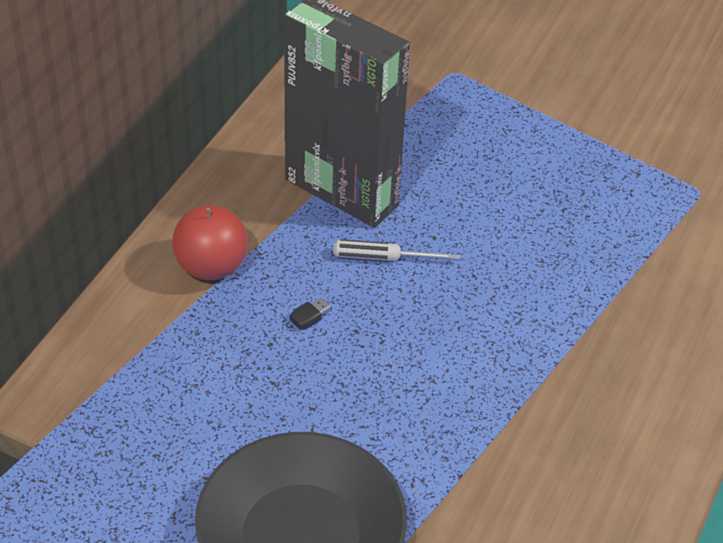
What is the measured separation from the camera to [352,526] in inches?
43.03

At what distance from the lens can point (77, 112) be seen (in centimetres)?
169.9

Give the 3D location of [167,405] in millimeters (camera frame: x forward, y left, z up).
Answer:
(1166, 147, -101)

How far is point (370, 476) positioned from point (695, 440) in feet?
0.828

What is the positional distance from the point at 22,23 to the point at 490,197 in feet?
1.724

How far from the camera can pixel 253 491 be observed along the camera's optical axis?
3.631 ft

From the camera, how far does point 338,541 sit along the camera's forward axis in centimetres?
108.4

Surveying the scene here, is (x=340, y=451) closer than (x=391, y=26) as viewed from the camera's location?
Yes

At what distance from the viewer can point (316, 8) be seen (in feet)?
3.986

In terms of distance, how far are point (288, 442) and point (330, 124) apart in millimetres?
279

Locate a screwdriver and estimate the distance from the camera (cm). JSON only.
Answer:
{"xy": [378, 251], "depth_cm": 126.6}

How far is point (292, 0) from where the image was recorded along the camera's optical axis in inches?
115.95

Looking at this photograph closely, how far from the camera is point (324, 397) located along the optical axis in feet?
3.859

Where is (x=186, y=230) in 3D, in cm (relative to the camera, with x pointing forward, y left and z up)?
(122.2, 13.9, 3.2)

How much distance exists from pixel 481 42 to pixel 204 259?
16.20 inches

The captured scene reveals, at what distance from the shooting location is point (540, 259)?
128.3cm

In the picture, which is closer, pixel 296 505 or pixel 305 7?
pixel 296 505

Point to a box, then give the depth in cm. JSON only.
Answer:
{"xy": [344, 109], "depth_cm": 123.1}

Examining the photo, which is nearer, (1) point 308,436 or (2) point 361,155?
(1) point 308,436
